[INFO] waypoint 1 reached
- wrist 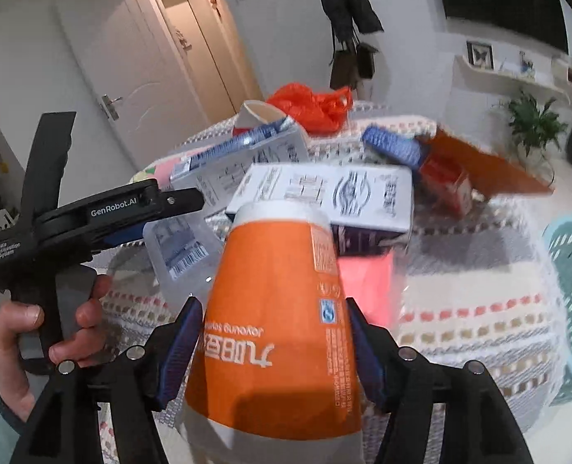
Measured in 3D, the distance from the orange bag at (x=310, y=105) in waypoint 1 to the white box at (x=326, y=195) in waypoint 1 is 18.1 centimetres.
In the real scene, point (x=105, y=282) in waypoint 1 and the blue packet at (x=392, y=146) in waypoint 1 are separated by 22.7 centimetres, point to point.
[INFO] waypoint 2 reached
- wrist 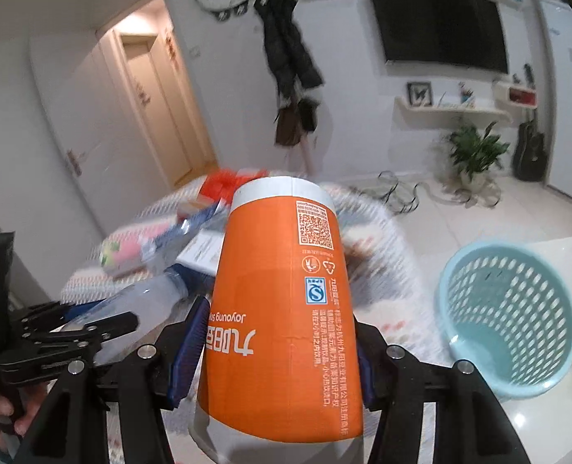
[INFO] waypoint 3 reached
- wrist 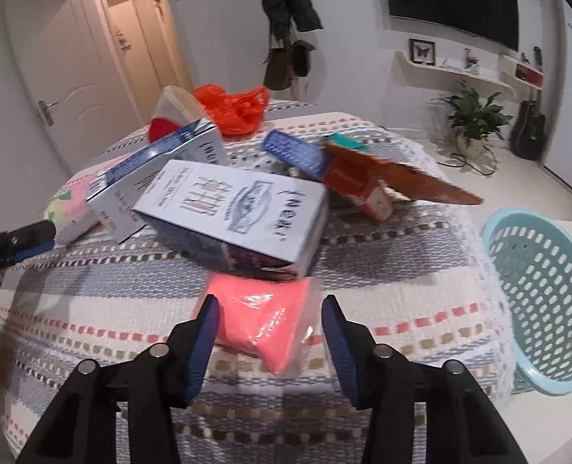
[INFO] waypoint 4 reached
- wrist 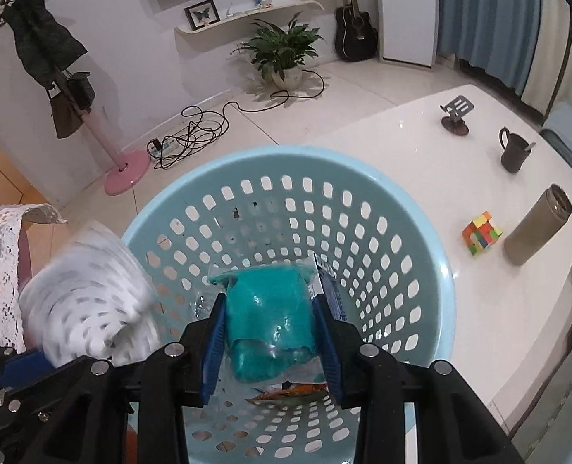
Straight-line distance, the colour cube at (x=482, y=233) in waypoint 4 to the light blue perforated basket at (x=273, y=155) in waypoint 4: 38.8 centimetres.
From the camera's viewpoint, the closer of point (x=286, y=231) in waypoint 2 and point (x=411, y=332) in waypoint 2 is point (x=286, y=231) in waypoint 2.
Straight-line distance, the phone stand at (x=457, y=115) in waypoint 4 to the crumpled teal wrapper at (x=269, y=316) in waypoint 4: 73.5 centimetres.
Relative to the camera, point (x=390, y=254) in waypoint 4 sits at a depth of 20.3 centimetres.
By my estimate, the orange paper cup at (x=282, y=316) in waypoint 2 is 7.6 centimetres from the camera.
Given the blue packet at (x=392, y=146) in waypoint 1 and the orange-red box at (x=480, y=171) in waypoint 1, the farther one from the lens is the blue packet.
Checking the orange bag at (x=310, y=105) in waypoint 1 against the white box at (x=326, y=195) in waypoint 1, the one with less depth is the white box.
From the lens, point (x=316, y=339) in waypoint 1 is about 8.0 centimetres away.
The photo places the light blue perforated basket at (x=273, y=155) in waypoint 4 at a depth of 21.9 centimetres.
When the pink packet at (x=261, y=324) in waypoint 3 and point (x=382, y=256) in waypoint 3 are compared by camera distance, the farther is point (x=382, y=256) in waypoint 3.
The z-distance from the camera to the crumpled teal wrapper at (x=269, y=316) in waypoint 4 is 9.4 centimetres.
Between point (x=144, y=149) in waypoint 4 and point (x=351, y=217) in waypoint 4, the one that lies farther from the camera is point (x=144, y=149) in waypoint 4.
